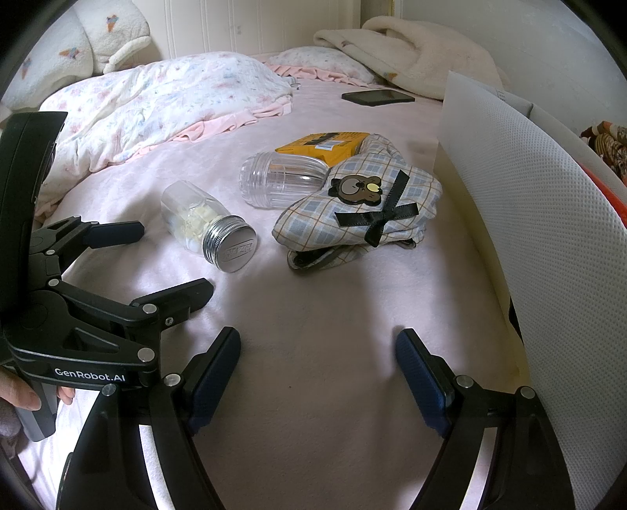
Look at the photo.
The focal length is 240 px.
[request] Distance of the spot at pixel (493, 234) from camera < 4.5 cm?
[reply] no
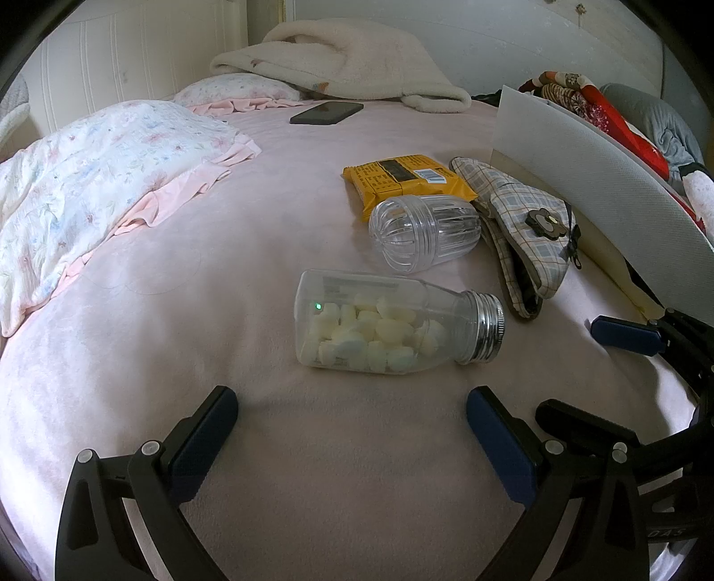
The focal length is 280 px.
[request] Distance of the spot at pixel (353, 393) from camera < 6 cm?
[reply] no
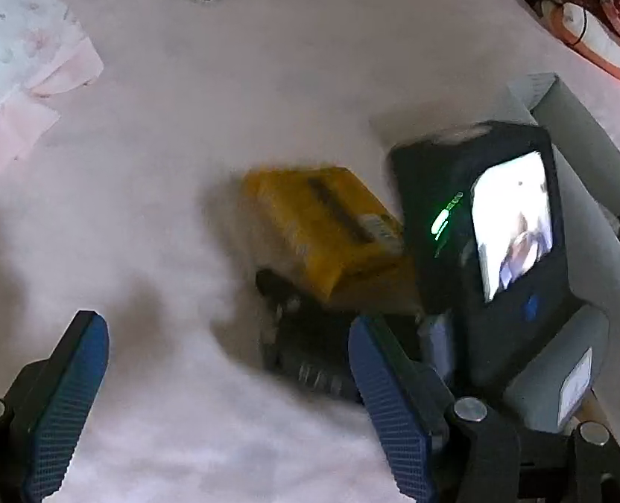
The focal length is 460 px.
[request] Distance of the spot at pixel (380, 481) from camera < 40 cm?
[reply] yes
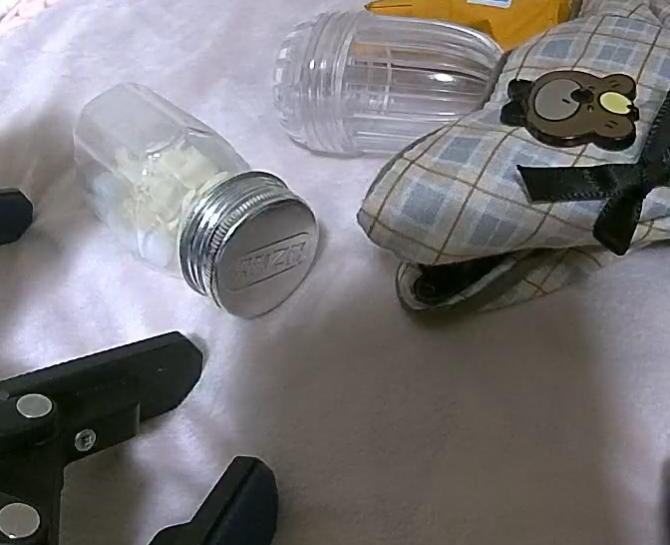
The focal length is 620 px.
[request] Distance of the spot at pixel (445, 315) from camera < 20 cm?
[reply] yes
